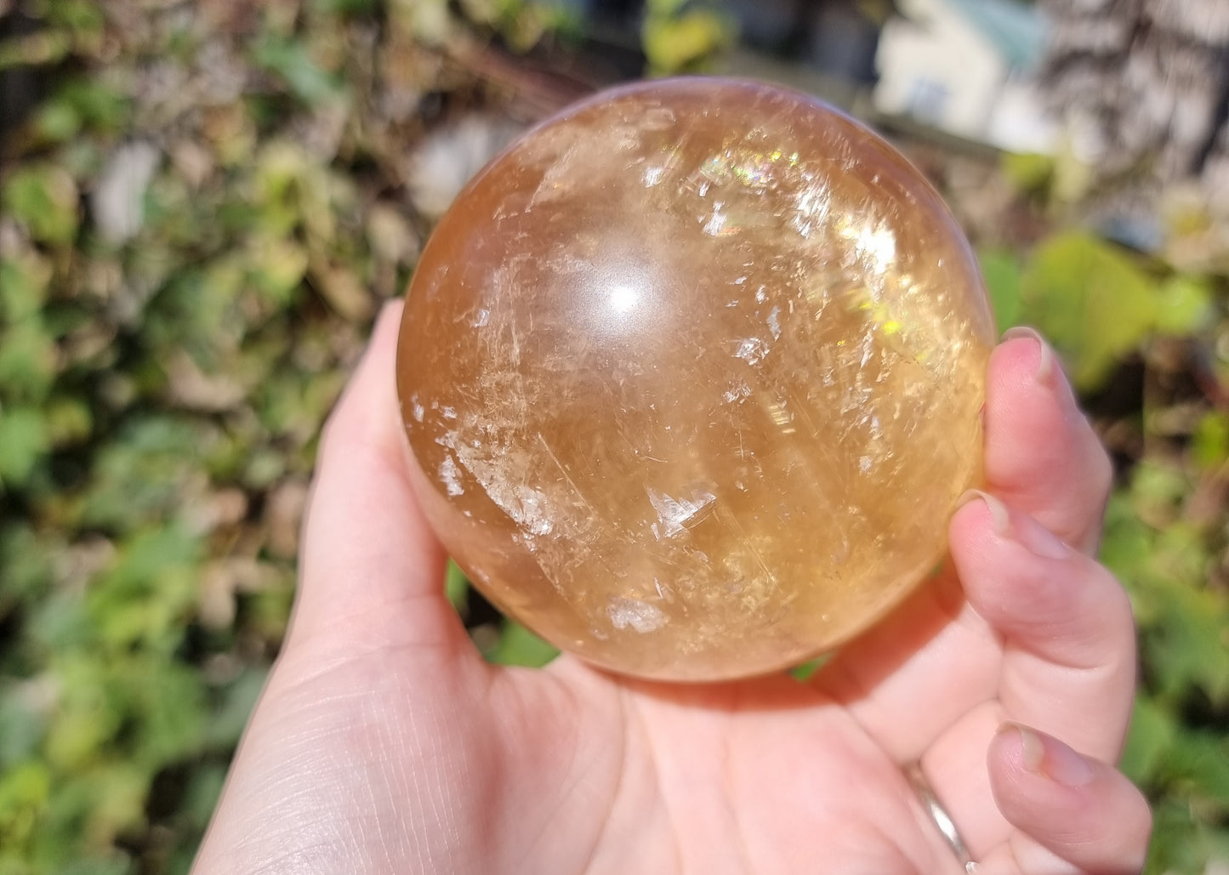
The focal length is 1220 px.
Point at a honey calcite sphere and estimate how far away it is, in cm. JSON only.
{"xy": [697, 378], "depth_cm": 14.4}
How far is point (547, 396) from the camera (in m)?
0.147
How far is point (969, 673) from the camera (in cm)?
18.4
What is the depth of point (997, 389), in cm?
15.6
